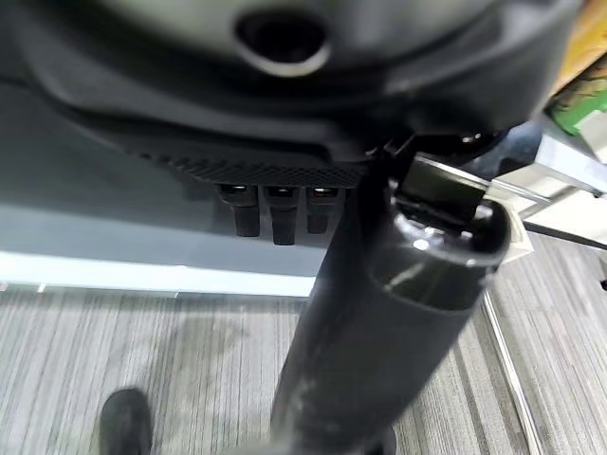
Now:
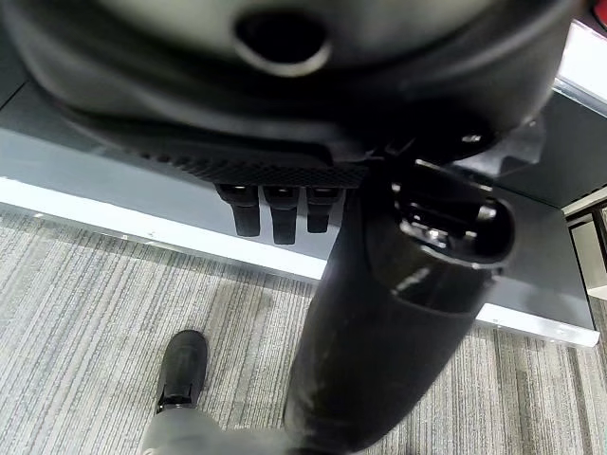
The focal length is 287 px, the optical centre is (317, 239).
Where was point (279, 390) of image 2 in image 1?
[160, 413]
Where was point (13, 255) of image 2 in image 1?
out of view
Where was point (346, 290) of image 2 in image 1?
on the gripper
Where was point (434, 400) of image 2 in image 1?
hidden
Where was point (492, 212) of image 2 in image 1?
on the gripper
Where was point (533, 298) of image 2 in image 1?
hidden
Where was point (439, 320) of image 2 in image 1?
on the gripper
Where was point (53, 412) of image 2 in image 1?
out of view
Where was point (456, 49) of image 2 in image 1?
on the gripper
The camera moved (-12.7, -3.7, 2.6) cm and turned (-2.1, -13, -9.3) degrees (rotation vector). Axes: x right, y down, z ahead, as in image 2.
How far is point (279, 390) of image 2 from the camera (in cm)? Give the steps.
In image 1: (160, 413)
Lens distortion: small
Without the rotation = (160, 413) rotated by (2.1, 13, 9.3) degrees = (217, 364)
Shift in x = 217 - 279 = -62 px
Pixels from centre = 217 - 317 = -100 px
Depth = (focal length · move right - pixels from centre · move ahead) / shift = (287 · (-12.7) - (-100) · 2.6) / (-62) = (-3644.9 - (-260)) / (-62) = -3384.9 / (-62) = 54.6 cm
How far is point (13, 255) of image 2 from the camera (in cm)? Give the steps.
In image 1: out of view, so can't triangulate
Depth ≈ 49.7 cm
